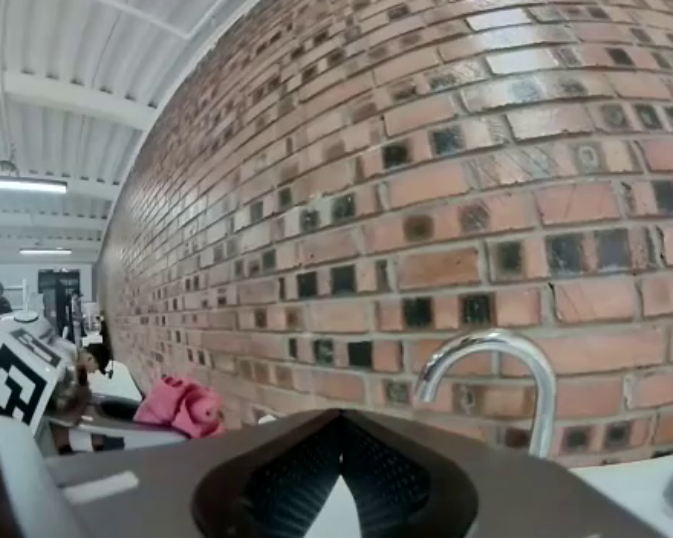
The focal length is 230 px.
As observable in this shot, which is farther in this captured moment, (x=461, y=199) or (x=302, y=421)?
(x=461, y=199)

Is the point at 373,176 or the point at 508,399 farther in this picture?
the point at 373,176

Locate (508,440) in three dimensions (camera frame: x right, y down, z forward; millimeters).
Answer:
(235, 226, 216)

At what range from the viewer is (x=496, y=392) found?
23.8 cm

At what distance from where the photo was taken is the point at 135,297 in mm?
1275

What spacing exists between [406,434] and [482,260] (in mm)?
263

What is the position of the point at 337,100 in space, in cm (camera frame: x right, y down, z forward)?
(0.0, -33.4, 41.2)

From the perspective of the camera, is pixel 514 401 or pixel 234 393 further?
pixel 234 393

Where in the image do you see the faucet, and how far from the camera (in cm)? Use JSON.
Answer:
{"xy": [545, 392], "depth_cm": 15.2}

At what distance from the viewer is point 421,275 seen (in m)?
0.310

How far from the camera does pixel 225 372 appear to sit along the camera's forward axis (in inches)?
22.52

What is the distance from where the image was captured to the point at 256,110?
561 millimetres

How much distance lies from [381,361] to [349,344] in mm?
61

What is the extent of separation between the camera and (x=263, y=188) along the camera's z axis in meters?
0.508

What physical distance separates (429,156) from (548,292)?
243mm

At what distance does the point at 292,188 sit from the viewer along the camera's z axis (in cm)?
45.5

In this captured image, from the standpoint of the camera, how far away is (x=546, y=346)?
212mm

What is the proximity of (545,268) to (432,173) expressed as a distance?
0.195 m
